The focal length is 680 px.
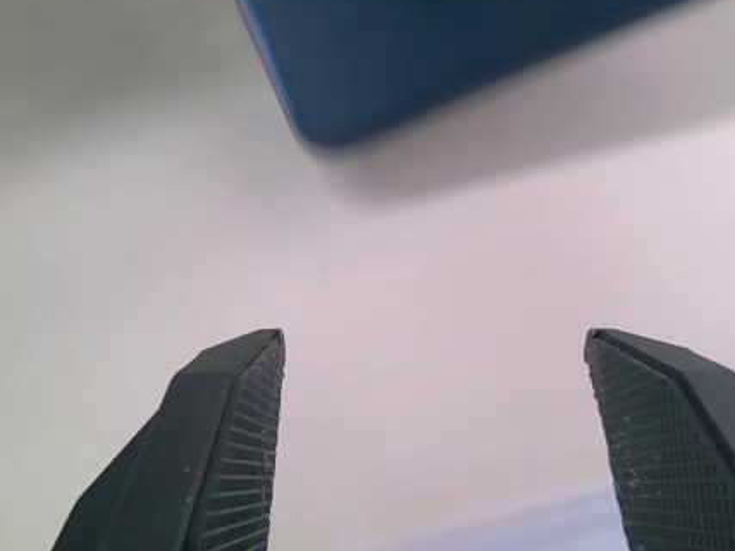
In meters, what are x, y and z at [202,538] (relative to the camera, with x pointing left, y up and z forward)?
(0.015, -0.024, 0.060)

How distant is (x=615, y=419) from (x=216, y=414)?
5.4cm

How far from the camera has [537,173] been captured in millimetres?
230

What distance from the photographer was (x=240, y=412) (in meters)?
0.07

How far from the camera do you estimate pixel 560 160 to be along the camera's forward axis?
0.23 meters

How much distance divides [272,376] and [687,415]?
51 mm

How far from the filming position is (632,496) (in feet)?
0.28

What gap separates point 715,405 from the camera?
2.75 inches

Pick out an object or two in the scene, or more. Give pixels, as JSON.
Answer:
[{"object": "phone", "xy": [487, 12]}]

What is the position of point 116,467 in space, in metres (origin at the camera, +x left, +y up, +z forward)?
(0.025, -0.019, 0.066)

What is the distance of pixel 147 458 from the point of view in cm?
6.6

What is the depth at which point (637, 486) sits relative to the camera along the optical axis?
0.08 meters

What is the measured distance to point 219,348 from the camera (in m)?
0.09
